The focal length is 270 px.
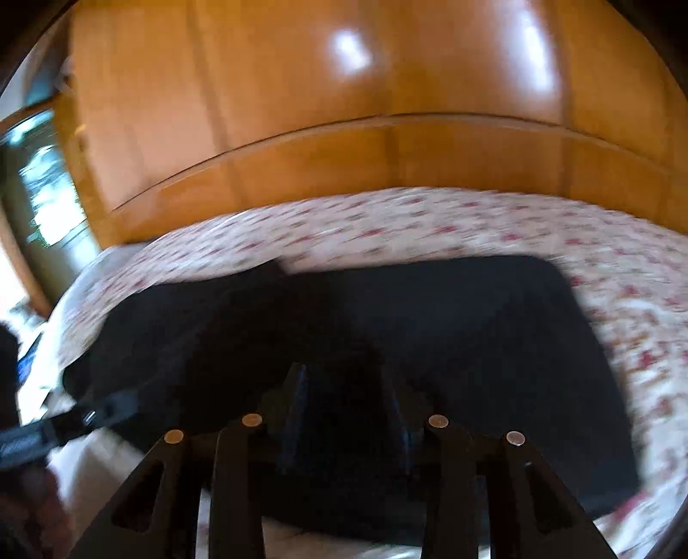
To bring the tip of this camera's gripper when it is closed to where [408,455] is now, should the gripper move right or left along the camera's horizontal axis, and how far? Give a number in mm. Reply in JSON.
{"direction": "right", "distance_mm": 18}

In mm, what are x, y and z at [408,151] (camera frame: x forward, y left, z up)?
(438, -127, 283)

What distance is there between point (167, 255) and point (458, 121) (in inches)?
25.82

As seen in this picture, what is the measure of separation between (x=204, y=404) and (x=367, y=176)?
1.617 feet

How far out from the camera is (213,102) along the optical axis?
435 mm

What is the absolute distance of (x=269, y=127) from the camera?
46.6 cm

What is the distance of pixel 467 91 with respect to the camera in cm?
32.3

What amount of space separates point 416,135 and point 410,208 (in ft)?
0.567

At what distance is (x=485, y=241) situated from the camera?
0.279 metres

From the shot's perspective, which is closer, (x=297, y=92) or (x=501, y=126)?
(x=501, y=126)

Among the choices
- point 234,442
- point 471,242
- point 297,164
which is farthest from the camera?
point 297,164

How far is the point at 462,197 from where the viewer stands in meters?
0.394

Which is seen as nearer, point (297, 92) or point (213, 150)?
point (297, 92)

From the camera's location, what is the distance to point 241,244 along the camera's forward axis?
427 mm

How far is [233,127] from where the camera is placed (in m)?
0.476

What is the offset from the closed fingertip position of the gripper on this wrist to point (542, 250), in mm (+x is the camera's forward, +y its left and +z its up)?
(115, -237, 94)

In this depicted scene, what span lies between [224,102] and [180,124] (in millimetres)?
161

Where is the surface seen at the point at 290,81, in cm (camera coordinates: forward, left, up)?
(38.7, 10.4, 43.5)

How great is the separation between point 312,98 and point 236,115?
0.187 metres

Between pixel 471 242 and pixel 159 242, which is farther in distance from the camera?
pixel 159 242

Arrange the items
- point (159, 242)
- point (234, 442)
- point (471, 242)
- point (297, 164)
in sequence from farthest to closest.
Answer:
1. point (159, 242)
2. point (297, 164)
3. point (471, 242)
4. point (234, 442)

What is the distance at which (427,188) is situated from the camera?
451mm

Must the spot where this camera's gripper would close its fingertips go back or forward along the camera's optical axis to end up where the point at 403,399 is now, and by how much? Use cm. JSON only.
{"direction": "back", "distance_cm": 4.1}

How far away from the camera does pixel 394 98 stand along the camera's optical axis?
0.375m

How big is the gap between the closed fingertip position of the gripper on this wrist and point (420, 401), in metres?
0.050

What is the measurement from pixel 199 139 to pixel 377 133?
44.3 cm

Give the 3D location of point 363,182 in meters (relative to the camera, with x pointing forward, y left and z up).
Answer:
(0.506, -0.045, 0.239)
